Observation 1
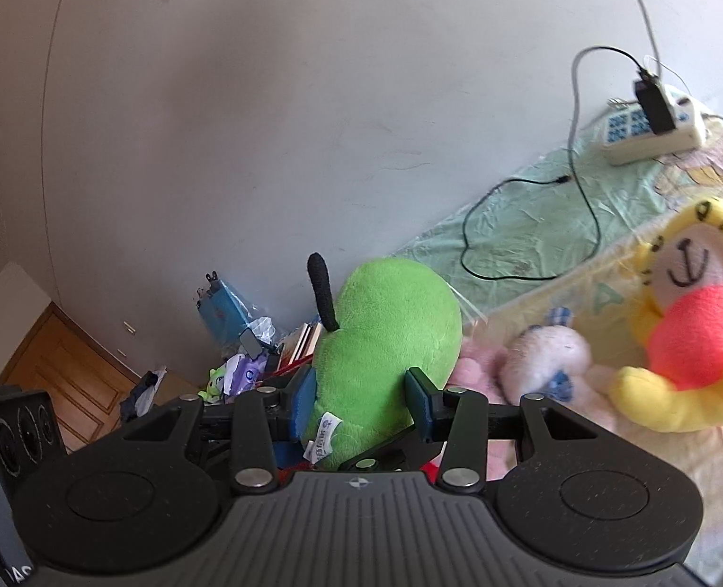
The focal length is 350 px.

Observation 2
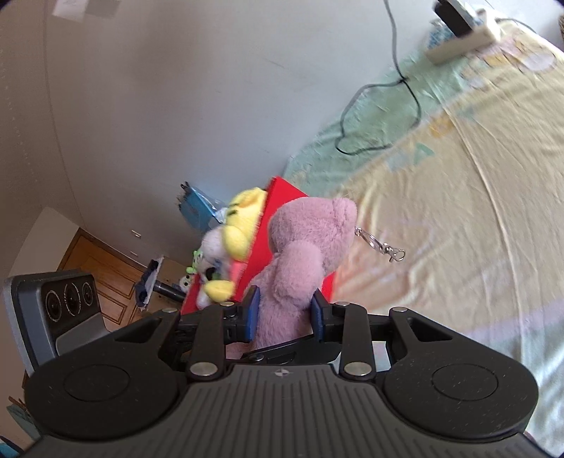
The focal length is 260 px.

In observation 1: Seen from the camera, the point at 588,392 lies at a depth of 21.4 cm.
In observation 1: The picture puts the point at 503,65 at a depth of 45.5 cm.
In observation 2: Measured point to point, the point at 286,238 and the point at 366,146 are 37.6 cm apart.
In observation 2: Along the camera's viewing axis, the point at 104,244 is 234.5 cm out.
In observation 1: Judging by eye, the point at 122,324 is 161.6 cm from the camera.
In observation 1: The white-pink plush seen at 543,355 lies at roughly 24.1 cm from the camera.
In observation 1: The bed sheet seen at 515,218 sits 50.3 cm from the camera.
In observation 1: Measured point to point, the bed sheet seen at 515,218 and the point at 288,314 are 75.2 cm apart.
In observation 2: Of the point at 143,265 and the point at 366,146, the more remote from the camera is the point at 143,265.
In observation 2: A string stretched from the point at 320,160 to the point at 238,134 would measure 35.0 cm.
